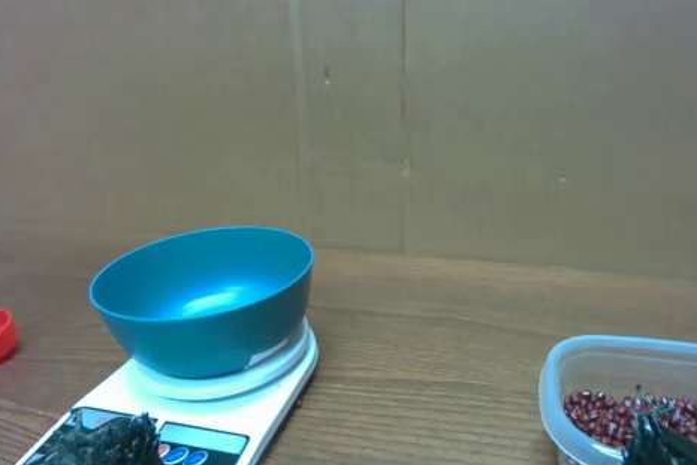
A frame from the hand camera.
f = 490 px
**Question:** Say the white scale seen at <220, 416> is blown rightward. Does it drift toward the middle or the edge of the image? Return JSON.
**Answer:** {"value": "the middle"}

**Question:** To move the white scale seen at <220, 416> farther from the middle of the picture, which way would it have to go, left or right? Return JSON.
**Answer:** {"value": "left"}

